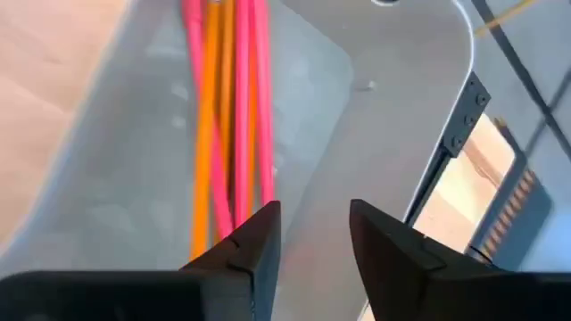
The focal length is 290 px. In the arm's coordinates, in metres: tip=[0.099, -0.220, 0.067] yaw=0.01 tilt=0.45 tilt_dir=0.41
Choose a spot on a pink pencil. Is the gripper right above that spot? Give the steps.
Pink pencil: pixel (243, 178)
Where the gripper would land: (257, 172)
Offset right in the picture ≈ -0.010 m
Offset up in the picture ≈ -0.001 m
Picture right, in the arm's axes = (cos(yaw), sin(yaw)) = (cos(0.01), sin(0.01)) = (1.000, 0.010)
Picture up, in the arm's axes = (-sin(yaw), cos(yaw)) = (-0.010, 1.000)
Move = offset right · picture right + offset up · picture up = -0.010 · (1.000, 0.010) + (-0.001) · (-0.010, 1.000) = (-0.010, -0.001) m
Goal = tip + move = (0.099, -0.220) + (-0.010, -0.001) = (0.089, -0.221) m
Distance to move = √((-0.010)² + (-0.001)²) = 0.010 m
Lined up (within 0.02 m)? 0.010 < 0.02, so yes
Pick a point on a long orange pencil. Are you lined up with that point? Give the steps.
Long orange pencil: pixel (209, 61)
Where the gripper would land: (257, 172)
Offset right in the picture ≈ -0.024 m
Offset up in the picture ≈ 0.062 m
Picture right, in the arm's axes = (cos(yaw), sin(yaw)) = (cos(0.01), sin(0.01)) = (1.000, 0.010)
Picture up, in the arm's axes = (-sin(yaw), cos(yaw)) = (-0.010, 1.000)
Move = offset right · picture right + offset up · picture up = -0.024 · (1.000, 0.010) + 0.062 · (-0.010, 1.000) = (-0.025, 0.062) m
Goal = tip + move = (0.099, -0.220) + (-0.025, 0.062) = (0.074, -0.158) m
Distance to move = √((-0.025)² + 0.062²) = 0.067 m
Lined up (within 0.02 m)? 0.067 ≥ 0.02, so no
